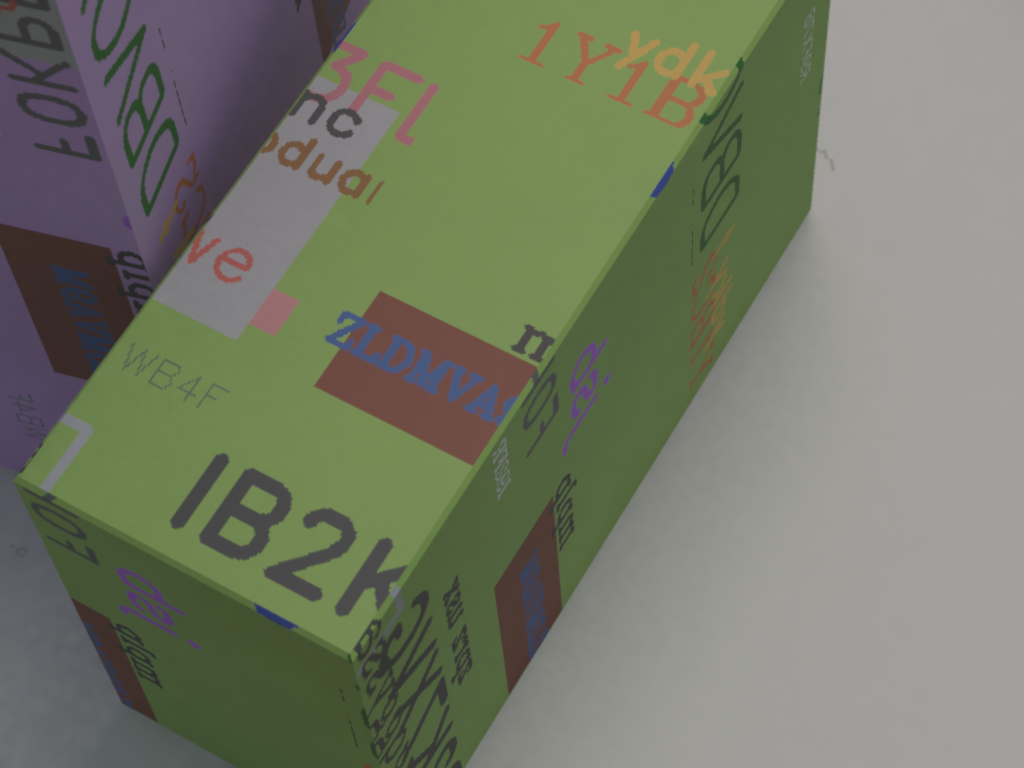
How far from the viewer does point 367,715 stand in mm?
392

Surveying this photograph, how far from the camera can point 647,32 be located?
42.5 centimetres

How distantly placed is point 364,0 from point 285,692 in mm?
153

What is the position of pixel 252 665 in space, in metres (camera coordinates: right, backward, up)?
(-0.041, -0.403, -0.044)

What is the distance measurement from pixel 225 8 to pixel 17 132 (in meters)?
0.051

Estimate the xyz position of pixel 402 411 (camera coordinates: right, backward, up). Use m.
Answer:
(-0.017, -0.393, -0.004)

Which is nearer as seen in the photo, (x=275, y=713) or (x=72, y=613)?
(x=275, y=713)

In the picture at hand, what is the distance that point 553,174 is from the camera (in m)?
0.412

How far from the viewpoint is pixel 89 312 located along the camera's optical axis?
0.426m

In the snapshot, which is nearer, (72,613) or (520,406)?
(520,406)

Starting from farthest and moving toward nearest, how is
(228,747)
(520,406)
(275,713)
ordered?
(228,747), (275,713), (520,406)

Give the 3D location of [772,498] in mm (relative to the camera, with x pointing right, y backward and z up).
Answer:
(49, -485, -22)

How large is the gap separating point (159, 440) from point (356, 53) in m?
0.077

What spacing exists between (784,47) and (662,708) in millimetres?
121

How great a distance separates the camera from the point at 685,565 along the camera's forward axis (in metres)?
0.479

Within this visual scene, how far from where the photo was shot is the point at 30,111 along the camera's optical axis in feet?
1.226

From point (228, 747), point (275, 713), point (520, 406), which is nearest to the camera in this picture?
point (520, 406)

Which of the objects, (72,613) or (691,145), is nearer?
(691,145)

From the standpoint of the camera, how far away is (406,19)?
1.407ft

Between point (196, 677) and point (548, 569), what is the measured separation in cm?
6.6

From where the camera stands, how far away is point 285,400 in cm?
39.5

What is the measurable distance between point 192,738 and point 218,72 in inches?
4.86

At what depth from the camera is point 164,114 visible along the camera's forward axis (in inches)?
15.70
